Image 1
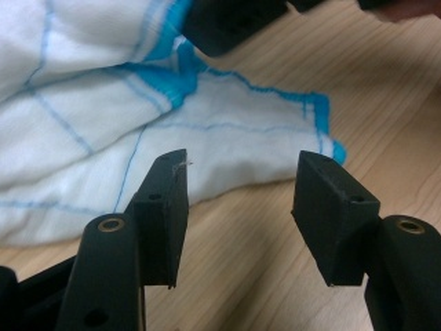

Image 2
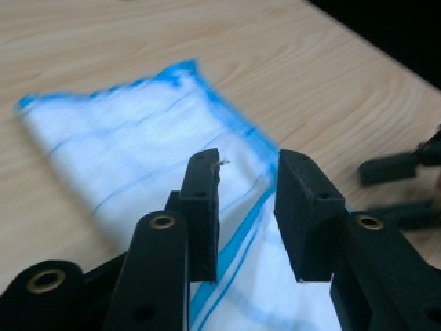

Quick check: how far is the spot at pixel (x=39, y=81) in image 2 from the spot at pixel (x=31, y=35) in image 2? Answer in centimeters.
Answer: 6.3
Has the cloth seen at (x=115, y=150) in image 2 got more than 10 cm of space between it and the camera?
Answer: yep
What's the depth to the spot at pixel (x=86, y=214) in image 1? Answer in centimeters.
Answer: 11.1
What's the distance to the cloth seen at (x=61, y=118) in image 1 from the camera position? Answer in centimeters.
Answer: 11.1
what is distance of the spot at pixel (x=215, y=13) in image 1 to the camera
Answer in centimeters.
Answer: 10.0
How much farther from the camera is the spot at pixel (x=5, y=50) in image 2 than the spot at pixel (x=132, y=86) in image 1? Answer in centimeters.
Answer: 10.9
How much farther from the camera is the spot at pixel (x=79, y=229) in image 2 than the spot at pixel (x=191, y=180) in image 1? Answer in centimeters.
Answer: 4.6
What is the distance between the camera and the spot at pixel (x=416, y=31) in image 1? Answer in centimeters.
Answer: 19.4
